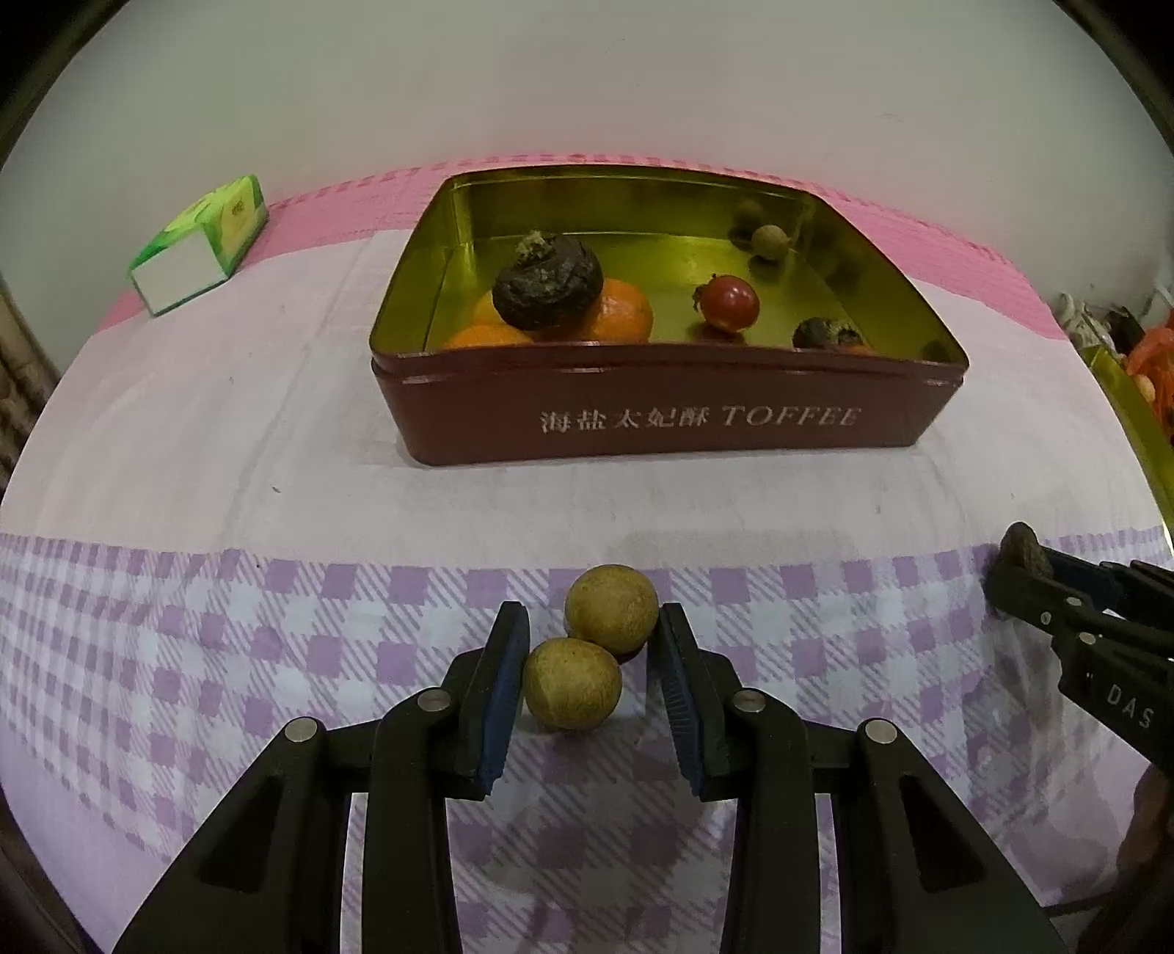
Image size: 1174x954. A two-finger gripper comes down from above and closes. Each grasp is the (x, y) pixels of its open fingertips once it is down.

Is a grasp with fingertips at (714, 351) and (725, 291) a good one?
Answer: Yes

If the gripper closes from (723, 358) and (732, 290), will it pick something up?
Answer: Yes

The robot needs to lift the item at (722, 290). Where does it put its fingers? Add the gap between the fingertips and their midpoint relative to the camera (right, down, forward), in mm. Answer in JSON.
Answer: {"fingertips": [[674, 310], [768, 327]], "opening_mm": 47, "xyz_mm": [65, -86, 200]}

